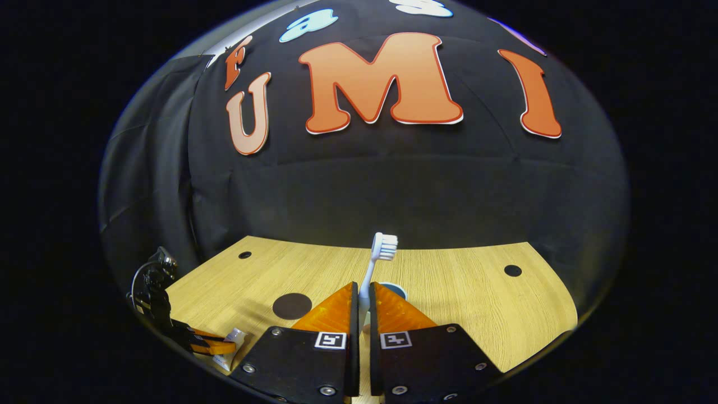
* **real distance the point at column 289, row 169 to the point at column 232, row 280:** 42.2 cm
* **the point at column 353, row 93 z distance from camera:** 33.6 cm
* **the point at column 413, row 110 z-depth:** 32.0 cm
